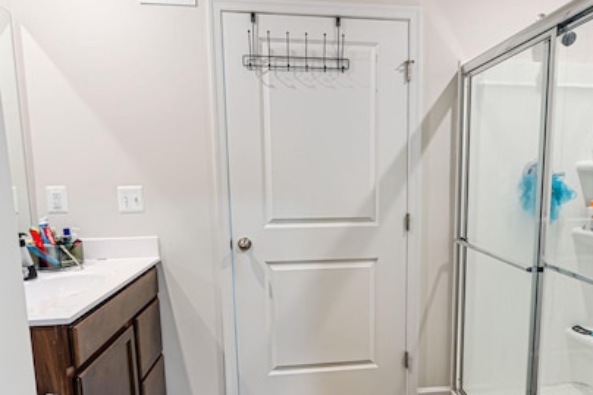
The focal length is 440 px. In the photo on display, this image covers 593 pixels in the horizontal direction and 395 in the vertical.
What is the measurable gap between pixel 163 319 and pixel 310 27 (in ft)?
5.21

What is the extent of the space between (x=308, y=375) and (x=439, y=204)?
1.13 meters

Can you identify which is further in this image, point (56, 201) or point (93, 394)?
point (56, 201)

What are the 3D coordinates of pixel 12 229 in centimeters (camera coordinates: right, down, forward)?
(-36, 5, 62)

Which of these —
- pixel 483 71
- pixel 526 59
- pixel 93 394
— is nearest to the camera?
pixel 93 394

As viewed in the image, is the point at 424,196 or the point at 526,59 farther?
the point at 424,196

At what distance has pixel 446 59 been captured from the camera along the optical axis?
7.26ft

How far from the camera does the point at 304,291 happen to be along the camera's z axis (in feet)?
7.35

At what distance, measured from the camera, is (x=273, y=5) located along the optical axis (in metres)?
2.16

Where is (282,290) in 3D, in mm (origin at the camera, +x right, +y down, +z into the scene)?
(-63, 476, 2237)

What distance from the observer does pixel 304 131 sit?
7.21ft

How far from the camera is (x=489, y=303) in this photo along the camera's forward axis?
2015mm

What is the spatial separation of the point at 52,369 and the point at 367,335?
4.76ft

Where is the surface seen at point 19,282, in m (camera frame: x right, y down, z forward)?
(-0.36, 0.12, 0.62)

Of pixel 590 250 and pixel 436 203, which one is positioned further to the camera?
pixel 436 203

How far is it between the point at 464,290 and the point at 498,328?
297mm

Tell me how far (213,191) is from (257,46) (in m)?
0.71

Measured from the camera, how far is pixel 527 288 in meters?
1.69

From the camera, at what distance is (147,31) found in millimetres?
2168

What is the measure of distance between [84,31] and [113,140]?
480 millimetres

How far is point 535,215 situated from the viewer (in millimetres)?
1616

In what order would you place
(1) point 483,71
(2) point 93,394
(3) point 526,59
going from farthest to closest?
(1) point 483,71, (3) point 526,59, (2) point 93,394

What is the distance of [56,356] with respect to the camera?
1.30 meters
